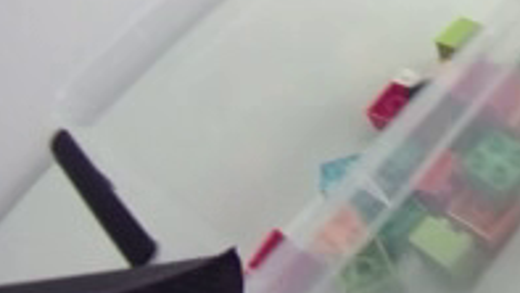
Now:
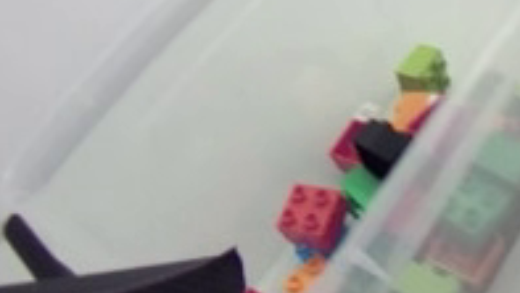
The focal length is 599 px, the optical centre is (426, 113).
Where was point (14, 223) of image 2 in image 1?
[62, 139]
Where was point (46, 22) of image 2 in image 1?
out of view
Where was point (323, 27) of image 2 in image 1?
out of view
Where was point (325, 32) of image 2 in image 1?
out of view
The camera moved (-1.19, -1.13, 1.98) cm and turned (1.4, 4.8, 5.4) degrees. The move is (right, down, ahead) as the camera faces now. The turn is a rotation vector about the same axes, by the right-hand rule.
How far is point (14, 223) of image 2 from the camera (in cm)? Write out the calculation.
In image 1: (62, 139)
Lens distortion: too large to triangulate
Depth by eye: about 19.7 cm
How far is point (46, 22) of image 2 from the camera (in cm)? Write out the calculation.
In image 1: out of view, so can't triangulate
Depth by eye: about 46.7 cm
